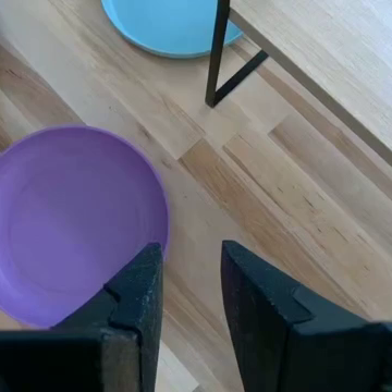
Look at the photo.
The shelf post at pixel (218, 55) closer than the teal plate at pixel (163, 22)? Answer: Yes
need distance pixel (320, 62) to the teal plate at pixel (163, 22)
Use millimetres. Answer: They're about 226 millimetres apart.
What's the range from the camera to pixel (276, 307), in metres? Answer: I'd say 0.068 metres.
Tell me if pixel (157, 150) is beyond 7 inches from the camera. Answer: Yes
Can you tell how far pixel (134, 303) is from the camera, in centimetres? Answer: Roughly 6.6 centimetres.
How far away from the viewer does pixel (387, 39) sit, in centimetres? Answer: Roughly 24.9 centimetres from the viewpoint.
